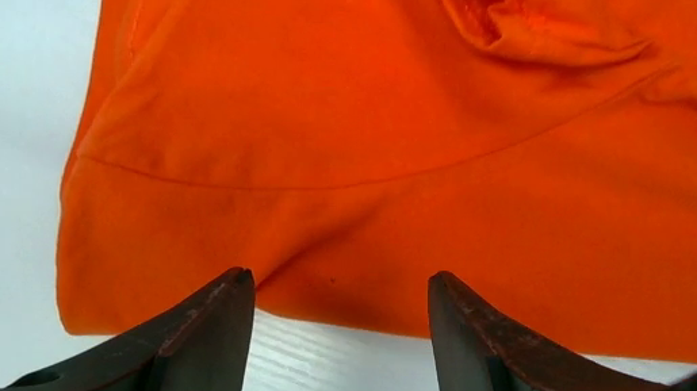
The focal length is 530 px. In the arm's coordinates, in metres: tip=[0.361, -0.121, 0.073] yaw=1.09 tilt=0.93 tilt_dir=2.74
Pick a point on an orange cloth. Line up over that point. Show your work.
Orange cloth: at (359, 94)
Where the gripper would land: (359, 272)
Offset right in the image ~ 0.001 m
Offset up in the image ~ 0.066 m
Image right, in the arm's axes = (cos(yaw), sin(yaw)) = (cos(1.09), sin(1.09)) = (0.462, 0.887)
Image up, in the arm's axes = (-sin(yaw), cos(yaw)) = (-0.887, 0.462)
Move = offset right * image right + offset up * image up = 0.001 * (0.462, 0.887) + 0.066 * (-0.887, 0.462) = (-0.058, 0.031) m
New position = tip + move = (0.361, -0.121) + (-0.058, 0.031) = (0.303, -0.090) m
Length of the move = sqrt((-0.058)**2 + 0.031**2) = 0.066 m
Lined up already (within 0.02 m)? 0.066 >= 0.02, so no
